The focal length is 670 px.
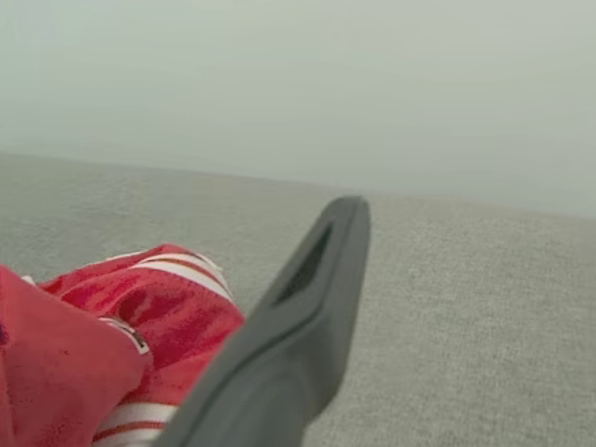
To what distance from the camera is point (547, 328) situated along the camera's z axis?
0.322 meters

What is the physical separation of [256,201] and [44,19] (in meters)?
0.437

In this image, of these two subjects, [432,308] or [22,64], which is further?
[22,64]

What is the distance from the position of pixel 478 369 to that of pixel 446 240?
0.128 metres

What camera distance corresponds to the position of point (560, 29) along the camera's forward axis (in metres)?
0.546

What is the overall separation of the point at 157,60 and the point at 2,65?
210 mm

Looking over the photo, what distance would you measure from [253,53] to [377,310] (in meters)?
0.419

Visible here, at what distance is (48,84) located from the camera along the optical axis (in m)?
0.840

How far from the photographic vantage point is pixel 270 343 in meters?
0.087

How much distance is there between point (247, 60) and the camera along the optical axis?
706 mm

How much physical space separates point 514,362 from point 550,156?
35.3 centimetres

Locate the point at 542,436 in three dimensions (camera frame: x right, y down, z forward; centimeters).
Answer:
(9.9, 8.9, 26.2)

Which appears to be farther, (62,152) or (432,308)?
(62,152)

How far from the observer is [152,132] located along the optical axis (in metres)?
0.802

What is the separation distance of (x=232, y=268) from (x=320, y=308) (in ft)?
1.034

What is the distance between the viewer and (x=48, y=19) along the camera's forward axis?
79.8cm

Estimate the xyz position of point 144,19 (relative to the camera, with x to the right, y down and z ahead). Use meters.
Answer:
(-0.153, -0.212, 0.741)

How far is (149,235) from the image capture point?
45.7cm

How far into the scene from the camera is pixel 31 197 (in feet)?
1.767

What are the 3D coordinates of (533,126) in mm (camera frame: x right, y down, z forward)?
(219, -92, 595)
